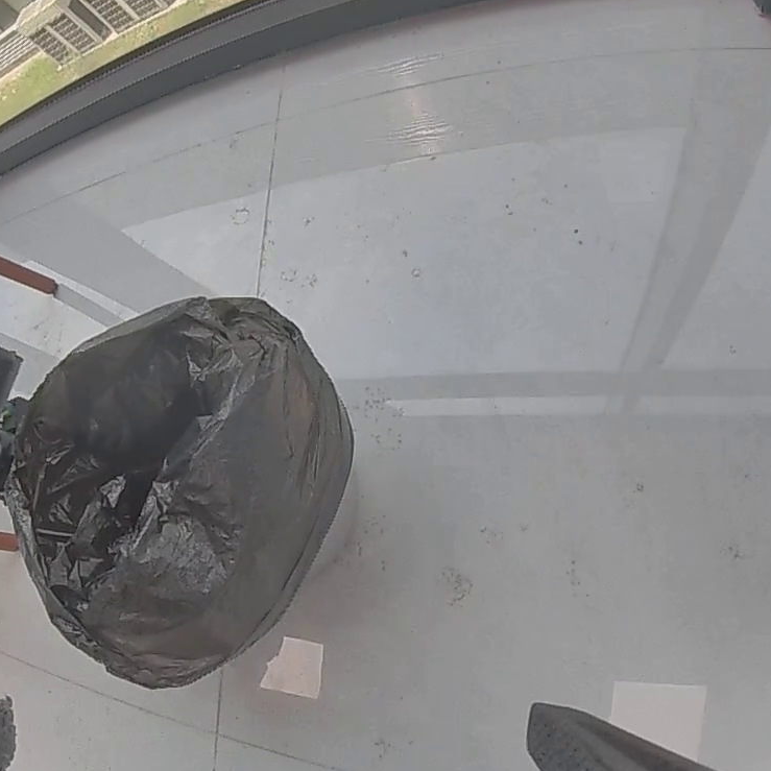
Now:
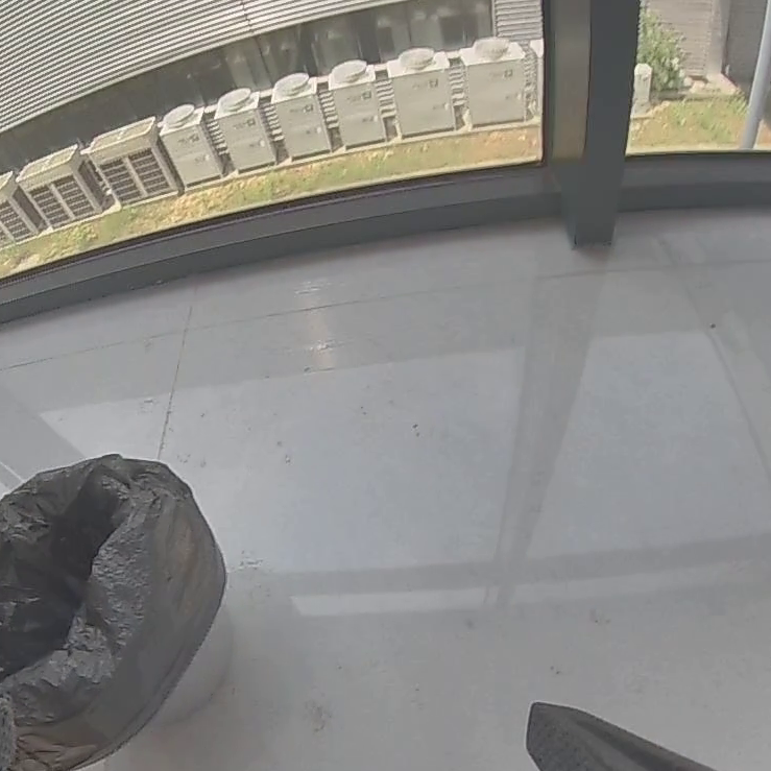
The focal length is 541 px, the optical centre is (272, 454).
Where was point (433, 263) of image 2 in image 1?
[585, 23]
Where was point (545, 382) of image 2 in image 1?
[737, 185]
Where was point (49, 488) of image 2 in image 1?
[125, 349]
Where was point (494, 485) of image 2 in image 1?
[675, 315]
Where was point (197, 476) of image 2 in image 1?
[307, 299]
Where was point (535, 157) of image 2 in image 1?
out of view
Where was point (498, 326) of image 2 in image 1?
[675, 107]
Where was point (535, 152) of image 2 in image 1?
out of view
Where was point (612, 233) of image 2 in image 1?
out of view
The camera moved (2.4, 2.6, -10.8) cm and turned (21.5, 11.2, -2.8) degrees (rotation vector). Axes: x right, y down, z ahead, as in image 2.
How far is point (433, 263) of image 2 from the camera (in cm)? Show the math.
Match in image 1: (585, 23)
Lens distortion: too large to triangulate
Depth ≈ 80.9 cm
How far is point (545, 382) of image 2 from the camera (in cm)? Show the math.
Match in image 1: (737, 185)
Lens distortion: too large to triangulate
Depth ≈ 65.0 cm
